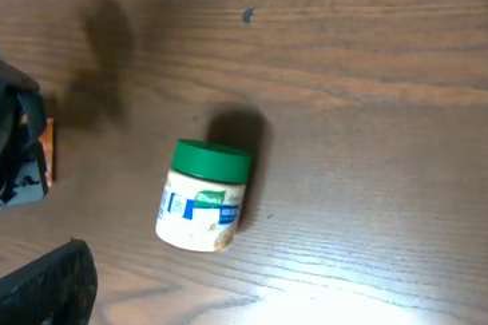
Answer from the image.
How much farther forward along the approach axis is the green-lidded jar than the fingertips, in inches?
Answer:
9.0 inches.
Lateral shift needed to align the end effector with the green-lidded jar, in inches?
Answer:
Left: 3.1 inches.
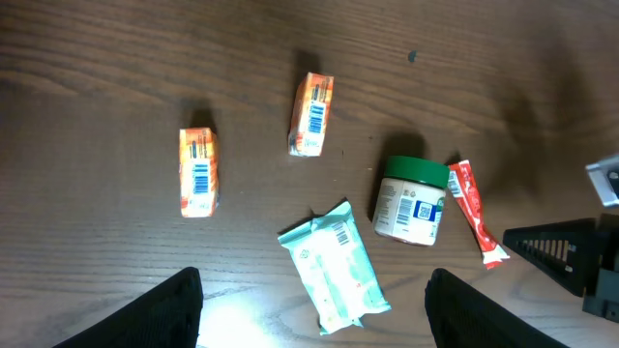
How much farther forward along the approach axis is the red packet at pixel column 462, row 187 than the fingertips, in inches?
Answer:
10.6 inches.
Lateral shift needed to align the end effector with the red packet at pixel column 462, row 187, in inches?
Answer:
Right: 7.3 inches.
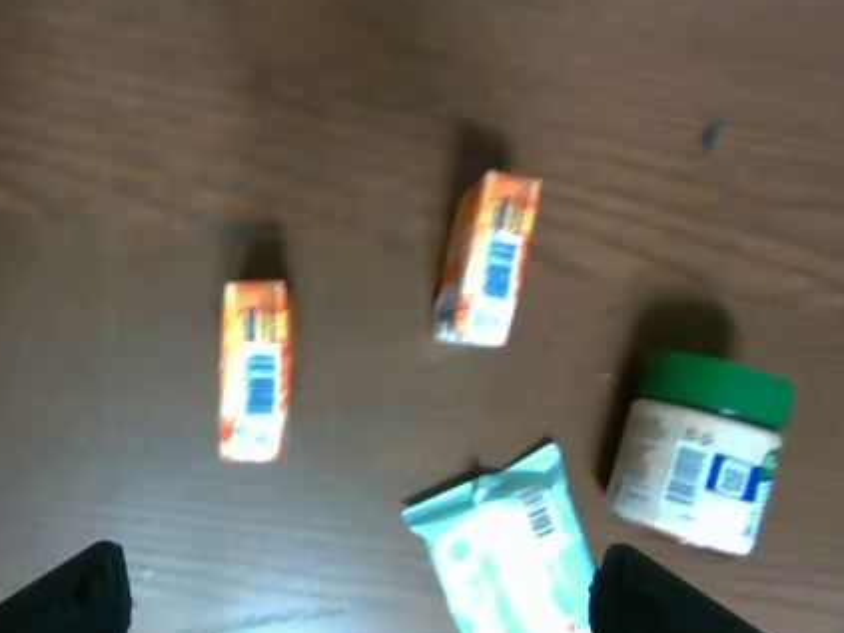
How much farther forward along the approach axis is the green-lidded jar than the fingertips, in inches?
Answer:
6.4 inches.
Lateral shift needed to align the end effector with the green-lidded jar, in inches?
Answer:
Right: 5.9 inches.
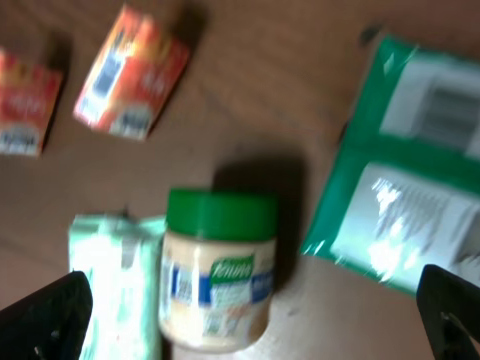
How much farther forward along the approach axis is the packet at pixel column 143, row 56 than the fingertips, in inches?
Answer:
5.6 inches.
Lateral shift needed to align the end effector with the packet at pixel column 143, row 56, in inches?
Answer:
Left: 2.6 inches.
